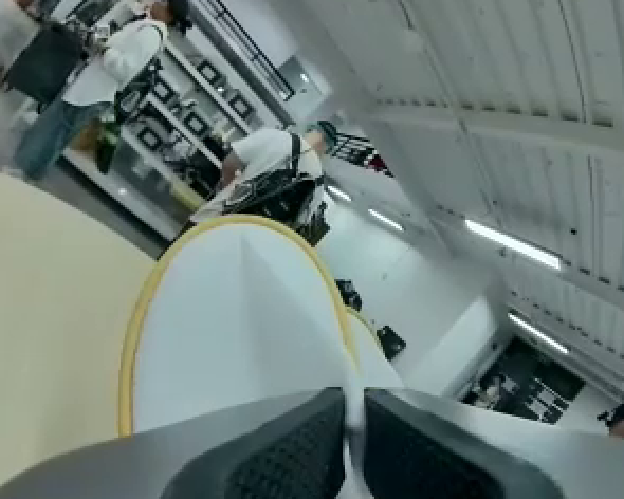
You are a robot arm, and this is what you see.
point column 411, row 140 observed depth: 3.86 m
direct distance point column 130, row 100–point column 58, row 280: 1.94 m
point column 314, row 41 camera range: 3.25 m
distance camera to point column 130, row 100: 1.91 m
